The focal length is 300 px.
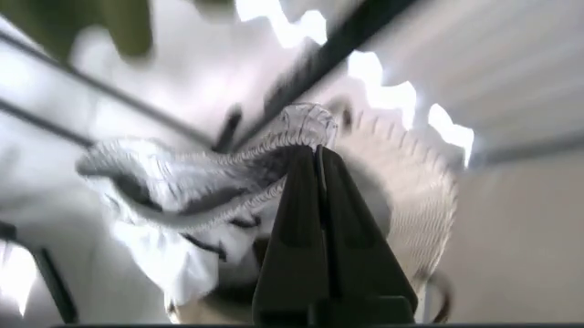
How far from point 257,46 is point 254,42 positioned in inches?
0.72

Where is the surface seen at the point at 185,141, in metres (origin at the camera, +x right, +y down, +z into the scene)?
(-0.280, -0.057, 0.795)

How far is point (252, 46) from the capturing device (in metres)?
0.956

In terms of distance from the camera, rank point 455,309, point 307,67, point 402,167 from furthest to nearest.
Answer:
point 455,309 → point 402,167 → point 307,67

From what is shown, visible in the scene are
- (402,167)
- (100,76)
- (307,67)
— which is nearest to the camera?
(307,67)

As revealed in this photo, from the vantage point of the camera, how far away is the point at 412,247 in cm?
54.7

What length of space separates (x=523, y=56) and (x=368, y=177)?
63.7 centimetres

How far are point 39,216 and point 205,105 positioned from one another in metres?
0.466

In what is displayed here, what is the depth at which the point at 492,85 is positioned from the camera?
966 millimetres

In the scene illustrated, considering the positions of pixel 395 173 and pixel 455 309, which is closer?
pixel 395 173

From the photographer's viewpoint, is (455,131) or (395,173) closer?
(395,173)

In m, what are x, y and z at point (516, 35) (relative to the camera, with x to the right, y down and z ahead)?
(0.629, -0.354, 0.803)

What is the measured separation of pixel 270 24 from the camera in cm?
100.3

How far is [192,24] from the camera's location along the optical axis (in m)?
0.880

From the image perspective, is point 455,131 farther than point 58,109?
Yes

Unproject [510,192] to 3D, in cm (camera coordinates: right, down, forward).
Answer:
(75.5, 10.4, 98.8)

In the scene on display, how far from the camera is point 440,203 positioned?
567mm

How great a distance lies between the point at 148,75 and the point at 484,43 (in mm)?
965

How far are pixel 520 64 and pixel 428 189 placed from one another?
60.5cm

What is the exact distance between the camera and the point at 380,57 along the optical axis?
41.34 inches

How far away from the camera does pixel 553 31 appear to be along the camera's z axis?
0.761 m

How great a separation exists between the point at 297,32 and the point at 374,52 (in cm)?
28.4

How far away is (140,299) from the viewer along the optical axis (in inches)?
26.62
